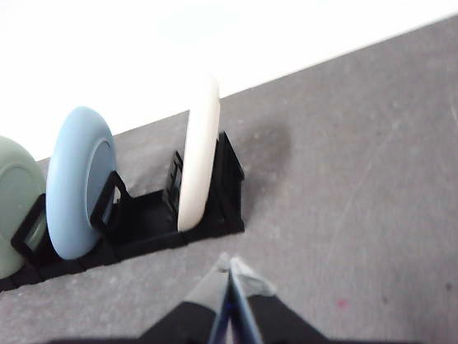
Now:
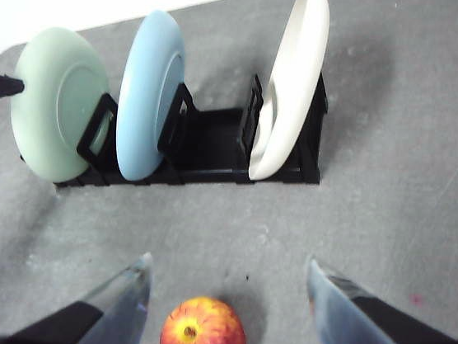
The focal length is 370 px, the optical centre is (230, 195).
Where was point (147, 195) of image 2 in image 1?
[83, 280]
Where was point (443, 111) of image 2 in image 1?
[333, 159]
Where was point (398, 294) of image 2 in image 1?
[325, 302]
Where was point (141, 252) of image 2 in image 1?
[74, 334]
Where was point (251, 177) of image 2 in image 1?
[179, 231]
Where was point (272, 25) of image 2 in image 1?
hidden
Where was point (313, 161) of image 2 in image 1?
[233, 208]
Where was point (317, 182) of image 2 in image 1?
[242, 230]
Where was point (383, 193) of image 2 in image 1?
[298, 226]
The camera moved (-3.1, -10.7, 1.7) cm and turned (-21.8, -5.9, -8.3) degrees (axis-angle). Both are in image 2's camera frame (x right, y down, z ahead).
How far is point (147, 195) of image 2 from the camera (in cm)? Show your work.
In image 1: (83, 280)
Lens distortion: small
Corrected for the turn = (83, 280) rotated by (21.8, 5.9, 8.3) degrees = (126, 119)
Shift in y = 119 − 195 = -76 px
Pixels from centre = 119 − 195 = -76 px
Depth = (focal length × move down − pixels from centre × move ahead) ÷ shift = (370 × (-10.7) − (-76) × 1.7) ÷ (-76) = (-3959 − (-129.2)) ÷ (-76) = -3829.8 ÷ (-76) = 50.4 cm
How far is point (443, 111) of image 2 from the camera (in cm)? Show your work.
In image 1: (333, 159)
Lens distortion: small
Corrected for the turn = (333, 159) rotated by (21.8, 5.9, 8.3) degrees = (406, 21)
Shift in y = 21 − 111 = -90 px
Pixels from centre = 21 − 195 = -174 px
Depth = (focal length × move down − pixels from centre × move ahead) ÷ shift = (370 × (-10.7) − (-174) × 1.7) ÷ (-90) = (-3959 − (-295.8)) ÷ (-90) = -3663.2 ÷ (-90) = 40.7 cm
